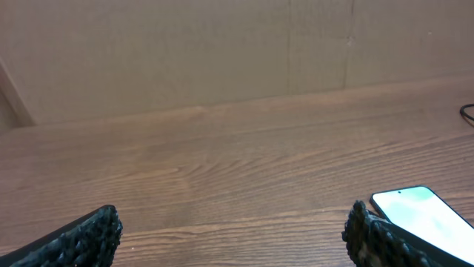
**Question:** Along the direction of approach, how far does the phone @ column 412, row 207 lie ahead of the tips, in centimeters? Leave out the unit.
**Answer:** 14

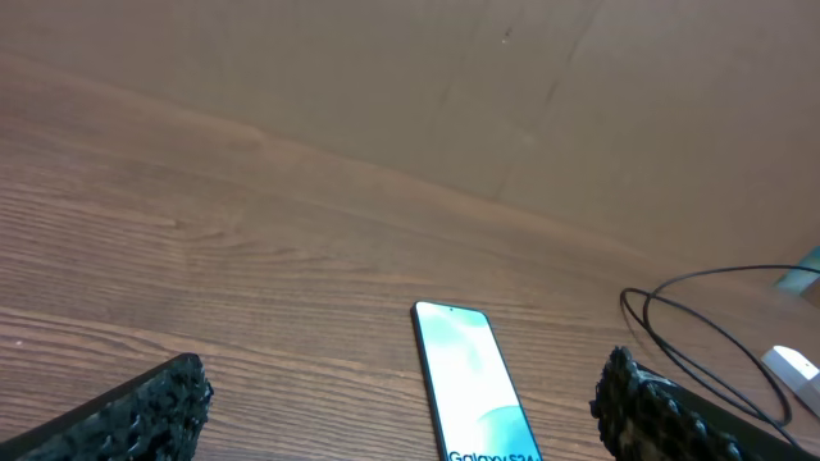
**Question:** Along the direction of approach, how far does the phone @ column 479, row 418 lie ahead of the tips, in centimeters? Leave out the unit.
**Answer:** 14

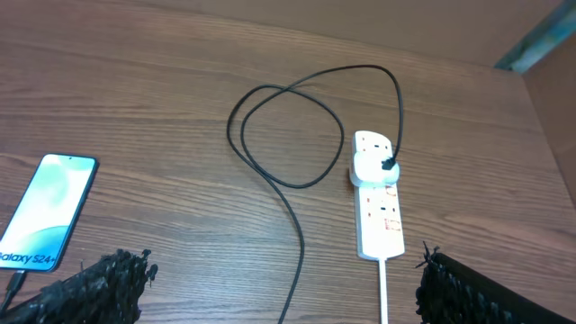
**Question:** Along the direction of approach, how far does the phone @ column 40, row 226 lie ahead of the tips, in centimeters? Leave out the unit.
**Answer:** 23

